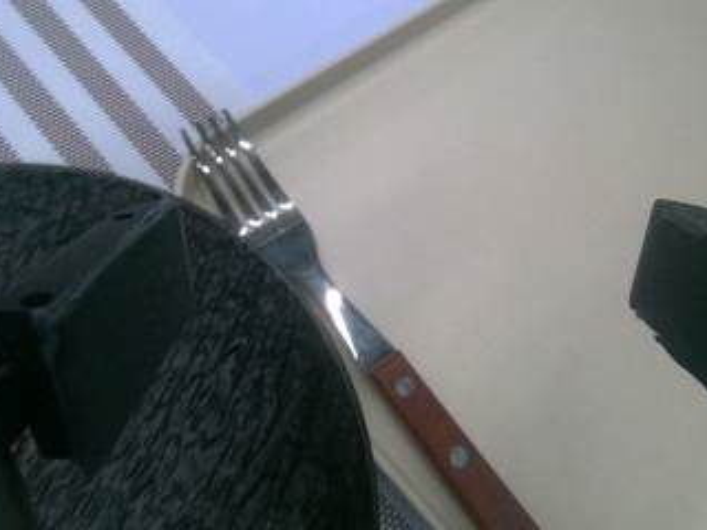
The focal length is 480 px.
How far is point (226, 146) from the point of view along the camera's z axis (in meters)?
0.18

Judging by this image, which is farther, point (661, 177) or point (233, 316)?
point (661, 177)

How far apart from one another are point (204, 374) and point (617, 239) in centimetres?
16.9

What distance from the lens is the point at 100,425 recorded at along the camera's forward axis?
69 millimetres

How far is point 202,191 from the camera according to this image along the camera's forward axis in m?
0.18

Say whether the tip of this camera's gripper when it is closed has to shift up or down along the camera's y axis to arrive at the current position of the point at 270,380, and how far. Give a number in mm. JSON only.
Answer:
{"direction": "down", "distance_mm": 39}

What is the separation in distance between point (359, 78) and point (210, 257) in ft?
0.35

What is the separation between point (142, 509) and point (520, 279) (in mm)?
145

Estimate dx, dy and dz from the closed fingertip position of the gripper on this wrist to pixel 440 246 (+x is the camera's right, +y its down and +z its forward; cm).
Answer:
(2.3, -0.3, 7.7)

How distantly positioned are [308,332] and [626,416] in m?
0.12

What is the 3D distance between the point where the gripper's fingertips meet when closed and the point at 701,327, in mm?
58

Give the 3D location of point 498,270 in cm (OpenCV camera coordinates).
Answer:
(5.6, 0.2, 18.3)

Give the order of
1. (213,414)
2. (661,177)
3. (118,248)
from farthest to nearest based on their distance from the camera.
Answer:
(661,177) > (213,414) > (118,248)

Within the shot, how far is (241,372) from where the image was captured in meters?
0.14

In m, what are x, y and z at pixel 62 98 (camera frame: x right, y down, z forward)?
(-0.112, -0.064, 0.191)

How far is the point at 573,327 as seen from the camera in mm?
178

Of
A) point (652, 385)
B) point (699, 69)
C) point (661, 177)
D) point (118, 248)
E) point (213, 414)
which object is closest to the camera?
point (118, 248)

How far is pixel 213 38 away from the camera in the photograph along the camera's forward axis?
21.1 centimetres

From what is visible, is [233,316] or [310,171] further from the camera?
[310,171]

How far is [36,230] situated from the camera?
6.01 inches

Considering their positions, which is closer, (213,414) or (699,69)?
(213,414)

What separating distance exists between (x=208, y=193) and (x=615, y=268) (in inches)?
6.40

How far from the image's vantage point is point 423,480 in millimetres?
149

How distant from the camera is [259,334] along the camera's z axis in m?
0.15

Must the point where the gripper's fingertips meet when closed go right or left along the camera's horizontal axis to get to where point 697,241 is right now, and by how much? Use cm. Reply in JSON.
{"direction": "right", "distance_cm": 4.5}

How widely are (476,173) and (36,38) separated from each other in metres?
0.19

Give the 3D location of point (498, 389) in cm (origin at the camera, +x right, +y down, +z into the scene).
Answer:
(5.1, 4.4, 16.6)
